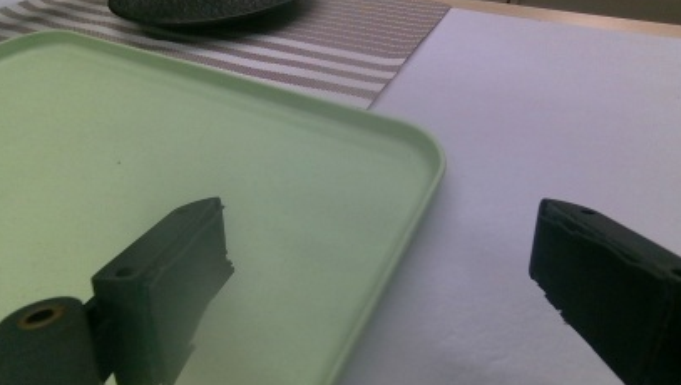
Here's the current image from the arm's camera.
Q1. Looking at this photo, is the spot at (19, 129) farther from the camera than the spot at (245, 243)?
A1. yep

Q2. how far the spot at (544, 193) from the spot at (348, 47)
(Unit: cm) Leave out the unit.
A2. 19.4

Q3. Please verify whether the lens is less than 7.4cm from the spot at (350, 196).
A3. nope

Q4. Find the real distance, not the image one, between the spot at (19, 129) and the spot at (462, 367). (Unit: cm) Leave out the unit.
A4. 28.7

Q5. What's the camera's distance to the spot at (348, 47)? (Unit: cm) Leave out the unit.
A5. 30.0

